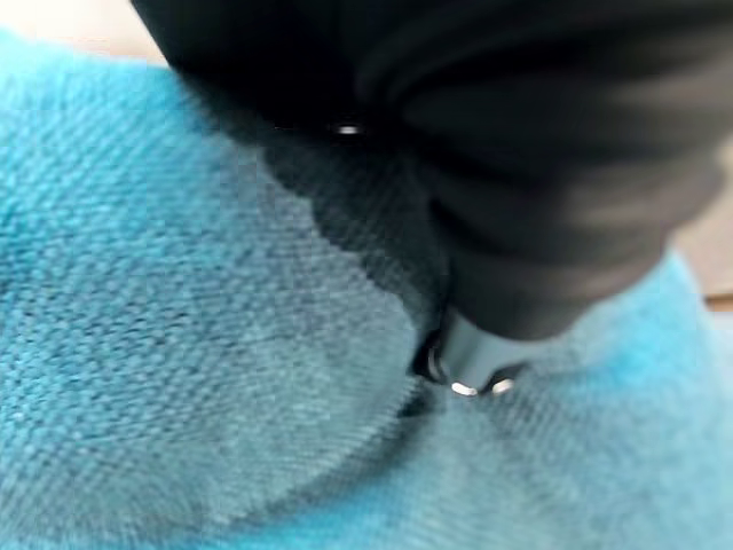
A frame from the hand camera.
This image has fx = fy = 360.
(1) Depth of point (472, 431) minus depth of point (507, 118)? (in centimeters) Tell me briefly.
Solution: Roughly 4.3 centimeters.
(2) What distance is point (424, 533) from the camera at? (in centimeters) Tell me briefly.
Solution: I'd say 8.3 centimeters.
(3) Please compare point (515, 494) and point (573, 189) and say which is nearer to the camera. Tell me briefly.
Solution: Point (573, 189) is closest.
